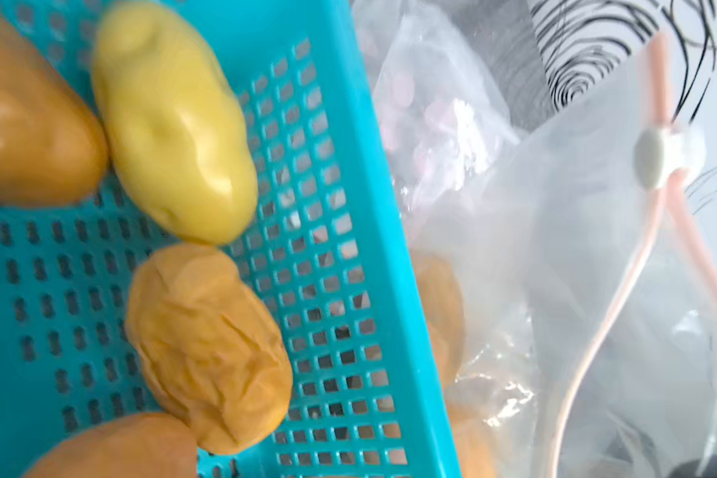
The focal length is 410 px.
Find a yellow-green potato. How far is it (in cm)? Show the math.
Location: (170, 111)
Opposite edges: (109, 140), (238, 104)
Apparent size = sqrt((238 - 109)**2 + (140 - 104)**2) = 134 px
Physical size ~ 5.2 cm
Depth = focal length * physical size / apparent size = 410 * 5.2 / 134 = 15.9 cm
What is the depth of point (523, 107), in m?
0.549
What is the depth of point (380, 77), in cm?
31.6
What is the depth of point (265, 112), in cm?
19.5
